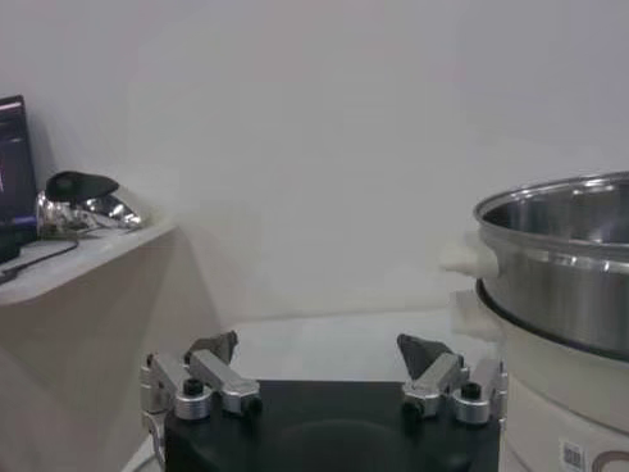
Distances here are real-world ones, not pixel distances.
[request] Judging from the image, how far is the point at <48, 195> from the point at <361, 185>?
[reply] 532 mm
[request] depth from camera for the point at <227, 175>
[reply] 738 mm
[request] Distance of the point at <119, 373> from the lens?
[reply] 874 mm
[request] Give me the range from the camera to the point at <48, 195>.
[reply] 702 mm
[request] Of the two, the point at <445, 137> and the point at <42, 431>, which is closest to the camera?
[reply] The point at <445, 137>
